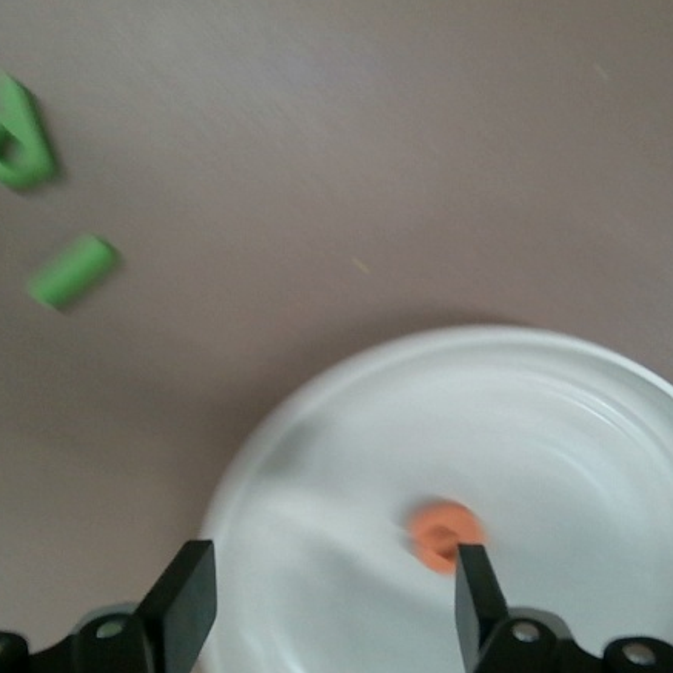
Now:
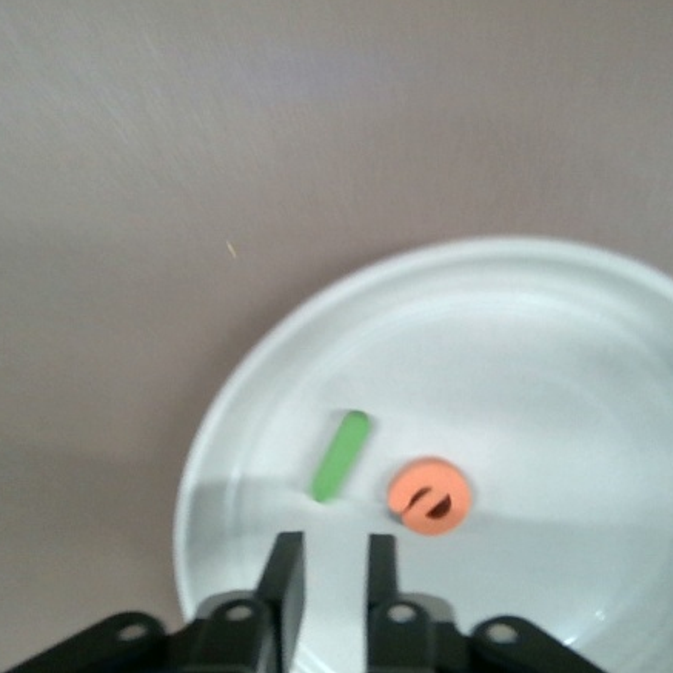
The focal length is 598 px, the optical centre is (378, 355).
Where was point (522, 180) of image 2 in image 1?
[623, 301]
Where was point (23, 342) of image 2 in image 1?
[148, 276]
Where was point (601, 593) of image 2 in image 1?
out of view
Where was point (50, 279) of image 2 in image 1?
[195, 231]
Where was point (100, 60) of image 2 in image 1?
[317, 71]
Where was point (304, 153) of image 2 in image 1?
[454, 210]
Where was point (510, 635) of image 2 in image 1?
on the gripper
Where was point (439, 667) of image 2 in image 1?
on the gripper
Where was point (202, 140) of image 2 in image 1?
[374, 168]
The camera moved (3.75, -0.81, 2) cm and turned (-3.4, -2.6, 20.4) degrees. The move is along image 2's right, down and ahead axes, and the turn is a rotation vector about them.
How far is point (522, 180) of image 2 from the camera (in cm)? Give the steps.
Match in image 1: (623, 301)
Lens distortion: small
Corrected for the turn = (623, 301) rotated by (3.4, 2.6, -20.4) degrees = (616, 175)
Disparity in x = 616 - 522 = 94 px
Pixels from centre = 616 - 378 = 238 px
Depth = (focal length × move right - pixels from centre × move ahead) / disparity = (598 × 3.75 - 238 × 2) / 94 = (2242.5 - 476) / 94 = 1766.5 / 94 = 18.8 cm
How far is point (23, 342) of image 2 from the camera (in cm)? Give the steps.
Match in image 1: (148, 276)
Lens distortion: small
Corrected for the turn = (148, 276) rotated by (3.4, 2.6, -20.4) degrees = (158, 322)
Disparity in x = 158 - 23 = 135 px
Pixels from centre = 158 - 378 = -220 px
Depth = (focal length × move right - pixels from centre × move ahead) / disparity = (598 × 3.75 - (-220) × 2) / 135 = (2242.5 - (-440)) / 135 = 2682.5 / 135 = 19.9 cm
